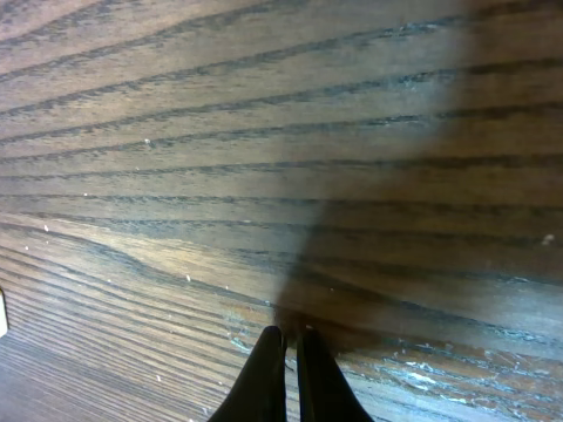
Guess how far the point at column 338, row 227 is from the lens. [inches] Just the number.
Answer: 3.0
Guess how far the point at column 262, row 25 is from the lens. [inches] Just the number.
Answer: 2.6
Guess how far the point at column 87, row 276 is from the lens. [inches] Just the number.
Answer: 5.1
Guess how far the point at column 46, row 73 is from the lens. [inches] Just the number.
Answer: 3.7
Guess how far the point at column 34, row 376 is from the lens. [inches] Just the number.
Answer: 7.8
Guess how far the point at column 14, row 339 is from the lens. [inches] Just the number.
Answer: 7.3
